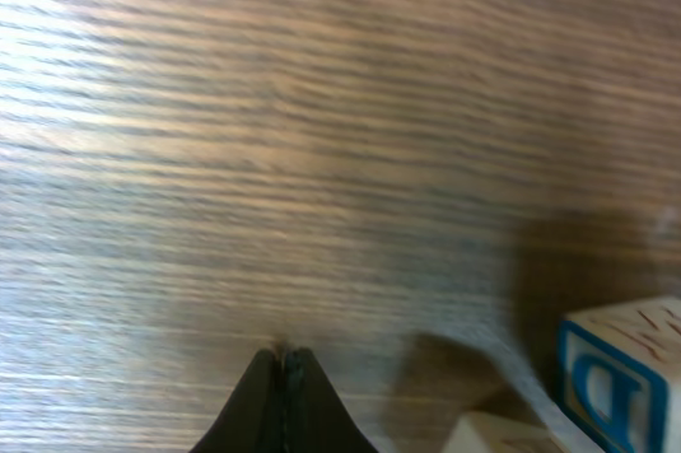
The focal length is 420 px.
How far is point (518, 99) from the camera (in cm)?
9.5
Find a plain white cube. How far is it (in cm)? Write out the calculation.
Pixel: (485, 433)
Opposite edges: (451, 432), (549, 432)
Span in pixels = 549 − 451 = 98 px
Actual span ≈ 2.6 cm
Distance = focal length × actual span / span in pixels = 420 × 2.6 / 98 = 11.1 cm
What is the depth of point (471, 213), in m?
0.100
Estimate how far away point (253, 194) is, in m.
0.094
